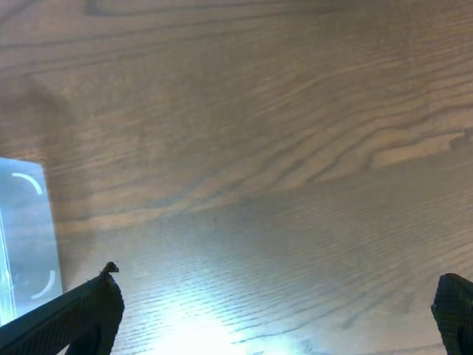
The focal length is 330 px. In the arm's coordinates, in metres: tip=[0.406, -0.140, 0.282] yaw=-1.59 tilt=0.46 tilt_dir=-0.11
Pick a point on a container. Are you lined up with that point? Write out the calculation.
Container: pixel (2, 208)
Spot straight below the gripper: (265, 217)
Gap right in the picture ≈ -0.238 m
Gap up in the picture ≈ 0.013 m
Picture right, in the arm's axes = (cos(yaw), sin(yaw)) = (cos(-1.59), sin(-1.59)) = (-0.019, -1.000)
Picture up, in the arm's axes = (-sin(yaw), cos(yaw)) = (1.000, -0.019)
Move = gap right * picture right + gap up * picture up = -0.238 * (-0.019, -1.000) + 0.013 * (1.000, -0.019) = (0.018, 0.238) m
New position = tip + move = (0.406, -0.140) + (0.018, 0.238) = (0.424, 0.098) m
Length of the move = sqrt(0.018^2 + 0.238^2) = 0.239 m
Lined up (within 0.02 m)? 0.239 >= 0.02, so no
